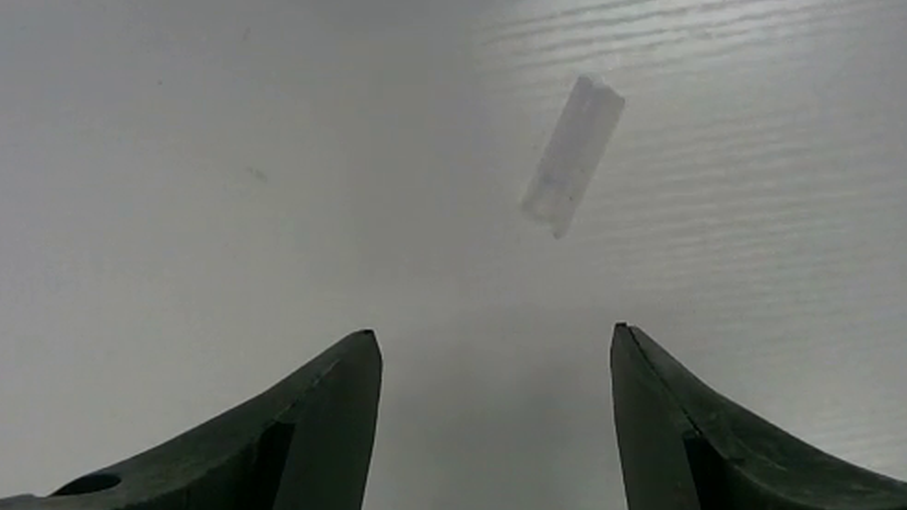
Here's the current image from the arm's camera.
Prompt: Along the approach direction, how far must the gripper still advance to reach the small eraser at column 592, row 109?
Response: About 9.2 centimetres, forward only.

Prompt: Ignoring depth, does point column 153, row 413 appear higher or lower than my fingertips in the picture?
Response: Point column 153, row 413 is lower in the picture.

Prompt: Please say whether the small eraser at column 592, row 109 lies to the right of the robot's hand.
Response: yes

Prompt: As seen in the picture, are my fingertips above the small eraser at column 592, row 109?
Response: No.

